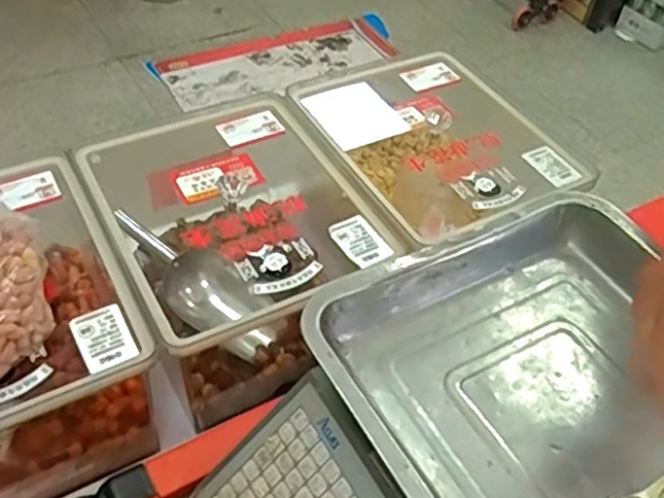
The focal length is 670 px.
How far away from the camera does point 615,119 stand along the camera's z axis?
8.429 feet

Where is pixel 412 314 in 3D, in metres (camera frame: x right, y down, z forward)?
(0.060, 0.049, 0.500)

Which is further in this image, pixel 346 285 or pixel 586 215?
pixel 586 215

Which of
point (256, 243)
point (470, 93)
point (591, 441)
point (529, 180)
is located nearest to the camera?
point (591, 441)

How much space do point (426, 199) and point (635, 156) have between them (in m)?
1.82

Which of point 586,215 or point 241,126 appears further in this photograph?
point 241,126

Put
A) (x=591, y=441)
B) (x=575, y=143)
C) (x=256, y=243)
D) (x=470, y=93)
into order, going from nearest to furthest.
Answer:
(x=591, y=441) → (x=256, y=243) → (x=470, y=93) → (x=575, y=143)

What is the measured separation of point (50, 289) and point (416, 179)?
46.4 centimetres

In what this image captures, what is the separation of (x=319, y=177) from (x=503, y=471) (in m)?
0.62

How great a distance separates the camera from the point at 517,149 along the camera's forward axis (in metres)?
0.80

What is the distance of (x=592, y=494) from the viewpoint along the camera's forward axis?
41.6 centimetres

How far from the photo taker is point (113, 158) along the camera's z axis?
75.3 cm

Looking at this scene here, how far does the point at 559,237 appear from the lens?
1.821 ft

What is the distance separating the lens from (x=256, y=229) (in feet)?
2.19

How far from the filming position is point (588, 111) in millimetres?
2601

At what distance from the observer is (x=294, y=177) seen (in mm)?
971

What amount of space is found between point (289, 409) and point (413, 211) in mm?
418

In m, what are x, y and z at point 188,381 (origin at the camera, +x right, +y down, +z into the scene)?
(-0.148, 0.136, 0.692)

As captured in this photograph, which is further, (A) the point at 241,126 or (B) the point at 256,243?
(A) the point at 241,126

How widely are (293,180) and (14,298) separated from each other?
1.656 feet

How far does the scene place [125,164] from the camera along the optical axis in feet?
2.54

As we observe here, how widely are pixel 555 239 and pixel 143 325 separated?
0.35 metres

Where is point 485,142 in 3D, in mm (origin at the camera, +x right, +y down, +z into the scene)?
(186, -129, 814)
